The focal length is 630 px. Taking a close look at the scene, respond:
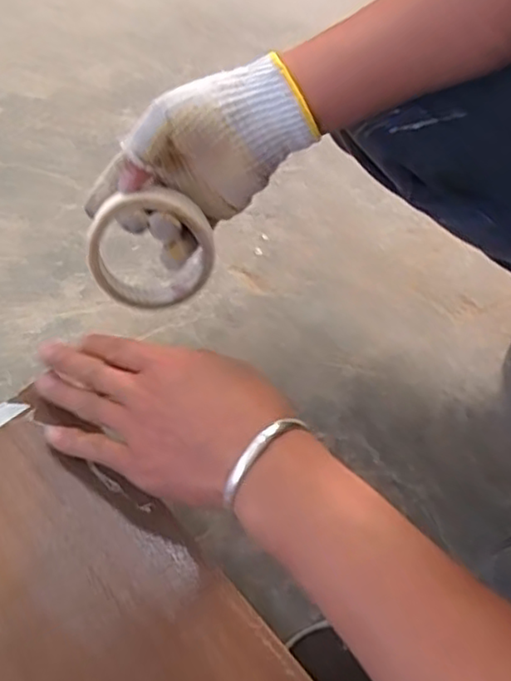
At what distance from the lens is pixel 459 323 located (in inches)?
27.61

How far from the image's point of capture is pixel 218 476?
35.6 cm

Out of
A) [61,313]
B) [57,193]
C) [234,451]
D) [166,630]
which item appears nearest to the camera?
[234,451]

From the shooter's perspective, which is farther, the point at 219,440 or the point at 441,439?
the point at 441,439

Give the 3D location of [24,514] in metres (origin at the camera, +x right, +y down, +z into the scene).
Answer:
(-0.146, 0.108, 0.399)

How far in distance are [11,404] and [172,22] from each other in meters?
0.676

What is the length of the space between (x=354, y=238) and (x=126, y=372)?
40.3 cm

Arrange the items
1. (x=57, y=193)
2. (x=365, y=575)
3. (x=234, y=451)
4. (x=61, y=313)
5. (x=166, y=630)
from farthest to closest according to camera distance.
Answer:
(x=57, y=193), (x=61, y=313), (x=166, y=630), (x=234, y=451), (x=365, y=575)

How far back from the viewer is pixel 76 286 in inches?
24.48

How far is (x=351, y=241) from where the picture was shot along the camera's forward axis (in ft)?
2.367

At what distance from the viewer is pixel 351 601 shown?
30.5cm

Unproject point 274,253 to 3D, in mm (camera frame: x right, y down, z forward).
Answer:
(18, -96, 687)

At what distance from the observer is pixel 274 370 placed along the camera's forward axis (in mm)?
618

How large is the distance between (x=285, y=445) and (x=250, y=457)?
0.019 metres

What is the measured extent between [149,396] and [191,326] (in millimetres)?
252

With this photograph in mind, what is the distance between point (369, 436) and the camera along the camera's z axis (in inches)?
24.29

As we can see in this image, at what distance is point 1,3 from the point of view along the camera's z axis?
76.7 centimetres

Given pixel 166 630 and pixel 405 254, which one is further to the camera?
pixel 405 254

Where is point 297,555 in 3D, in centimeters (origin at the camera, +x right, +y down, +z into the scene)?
(1.7, 10.0, 32.6)

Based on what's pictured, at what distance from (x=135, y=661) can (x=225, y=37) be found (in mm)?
797

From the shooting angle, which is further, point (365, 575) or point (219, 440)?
point (219, 440)

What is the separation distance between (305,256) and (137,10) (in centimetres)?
47.1

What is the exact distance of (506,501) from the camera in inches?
24.02
